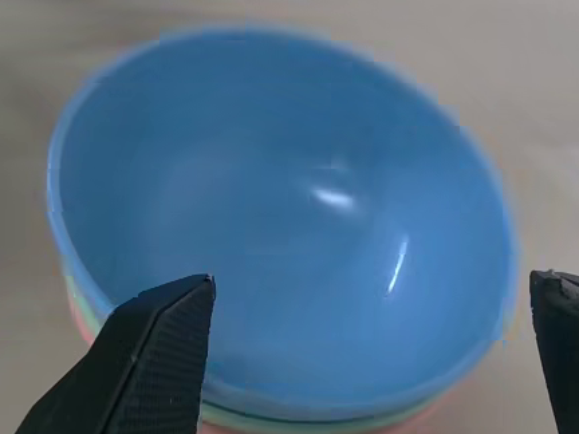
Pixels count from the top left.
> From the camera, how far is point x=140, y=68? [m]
Maybe 0.173 meters.
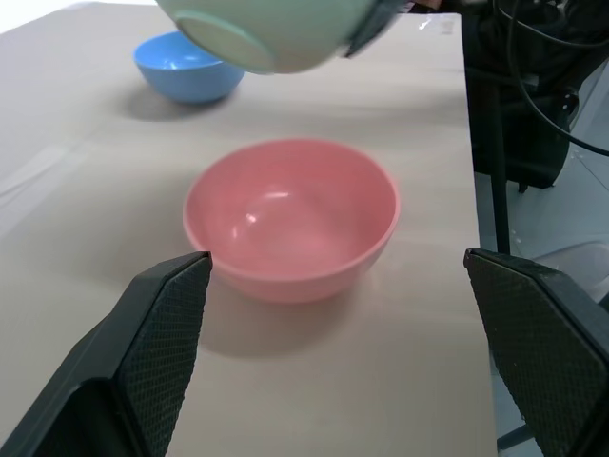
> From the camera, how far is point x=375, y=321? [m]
Maybe 0.228 meters.
